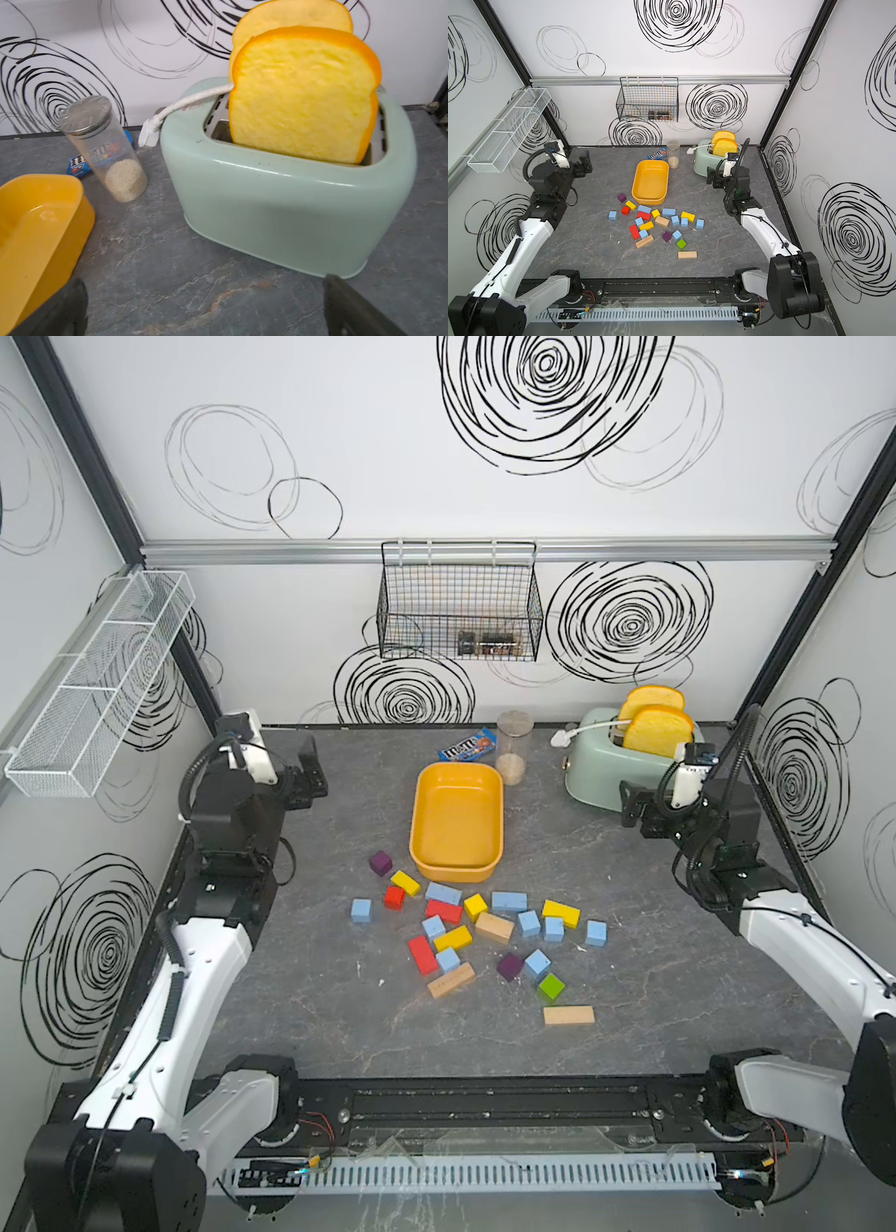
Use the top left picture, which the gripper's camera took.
For the jar located at (109, 155), what's the left/right correction for the gripper? (in millimetres) A rough figure will do.
left: 131 millimeters
How far is the mint toaster located at (278, 211) from the end of the gripper fingers? (in millimetres) A rough figure will do.
136 millimeters
Give the along-axis distance from the fingertip plane to the jar located at (109, 155). (in millimetres) A rough figure will do.
228 millimeters
